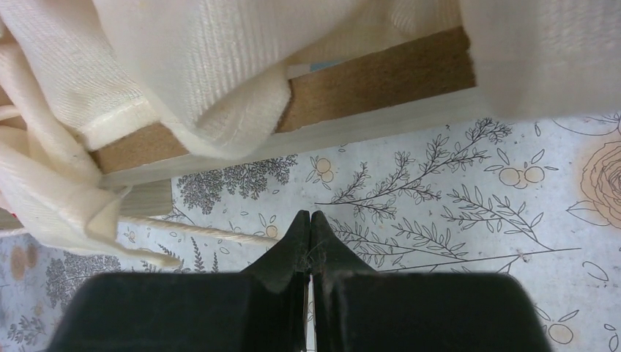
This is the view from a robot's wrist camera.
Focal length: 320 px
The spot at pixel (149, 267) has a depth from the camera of 28.8 cm.
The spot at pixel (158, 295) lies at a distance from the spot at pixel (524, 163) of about 17.4 cm.
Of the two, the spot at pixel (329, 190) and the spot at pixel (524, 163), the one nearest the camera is the spot at pixel (524, 163).
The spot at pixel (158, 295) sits 3.2 cm from the camera.
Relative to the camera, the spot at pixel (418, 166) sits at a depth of 18.0 cm.
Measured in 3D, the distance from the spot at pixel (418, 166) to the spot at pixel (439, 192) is 1.8 cm.
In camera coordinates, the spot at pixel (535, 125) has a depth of 15.4 cm.
